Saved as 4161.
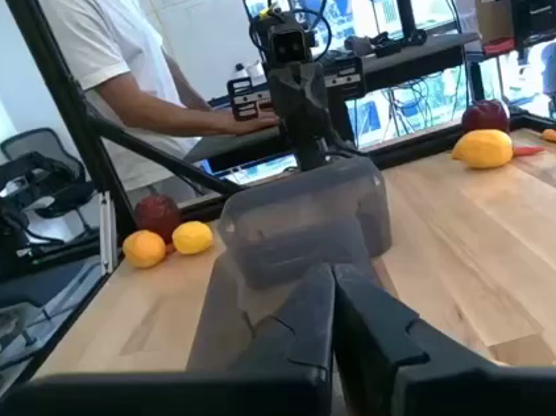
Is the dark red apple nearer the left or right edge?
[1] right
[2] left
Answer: 1
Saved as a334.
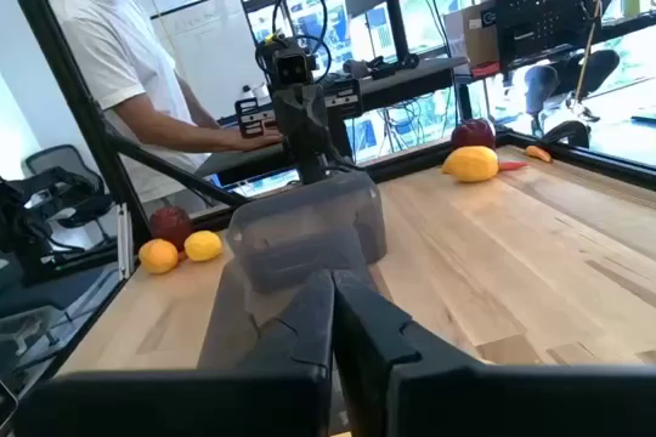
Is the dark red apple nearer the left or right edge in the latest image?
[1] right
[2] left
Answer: 1
